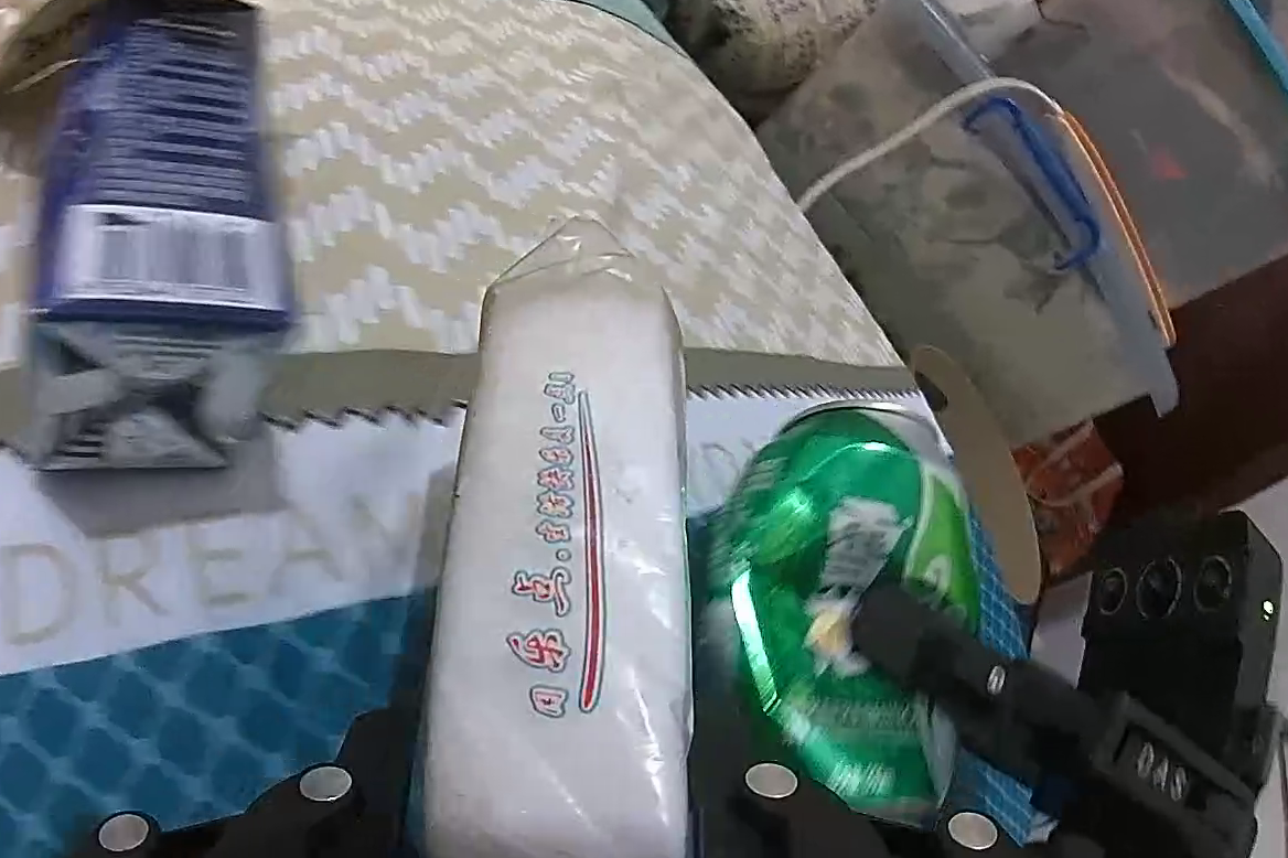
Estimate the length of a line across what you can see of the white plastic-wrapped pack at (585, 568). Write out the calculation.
Physical span ≈ 3.1 cm
Edge pixels: (445, 564), (685, 571)
Span in the image = √((685 - 445)² + (571 - 564)²) = 240 px
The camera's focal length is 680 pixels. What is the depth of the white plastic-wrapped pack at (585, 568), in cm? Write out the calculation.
Depth = focal length · physical span / span in the image = 680 · 3.1 / 240 = 8.8 cm
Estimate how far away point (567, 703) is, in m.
0.08
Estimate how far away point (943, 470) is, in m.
0.16
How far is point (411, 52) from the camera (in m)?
0.25
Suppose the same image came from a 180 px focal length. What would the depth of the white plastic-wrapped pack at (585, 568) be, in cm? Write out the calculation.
Depth = focal length · physical span / span in the image = 180 · 3.1 / 240 = 2.3 cm
